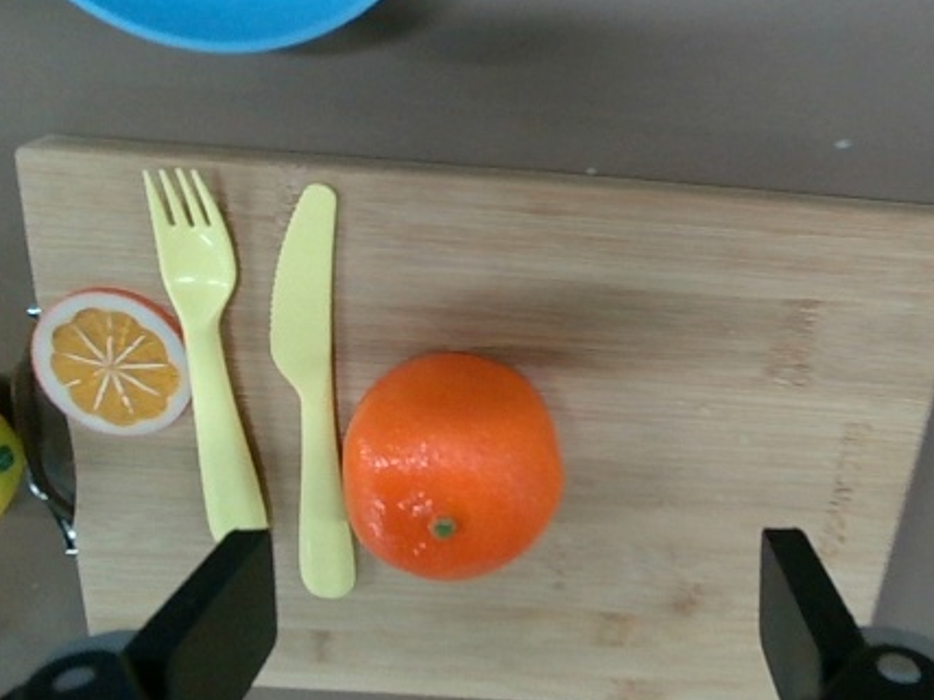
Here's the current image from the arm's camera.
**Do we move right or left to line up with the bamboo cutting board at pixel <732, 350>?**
The bamboo cutting board at pixel <732, 350>? right.

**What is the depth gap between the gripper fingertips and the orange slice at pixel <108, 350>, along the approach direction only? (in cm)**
13.9 centimeters ahead.

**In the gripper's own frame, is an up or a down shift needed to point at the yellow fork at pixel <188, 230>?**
For pointing at the yellow fork at pixel <188, 230>, the required vertical shift in the gripper frame is up.

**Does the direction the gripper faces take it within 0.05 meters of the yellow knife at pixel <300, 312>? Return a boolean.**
false

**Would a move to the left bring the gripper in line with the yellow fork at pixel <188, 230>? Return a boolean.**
true

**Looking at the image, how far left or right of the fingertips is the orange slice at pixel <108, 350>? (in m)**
Roughly 0.157 meters left for the orange slice at pixel <108, 350>.

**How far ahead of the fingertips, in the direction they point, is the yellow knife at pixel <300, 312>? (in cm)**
It's 13.8 centimeters.

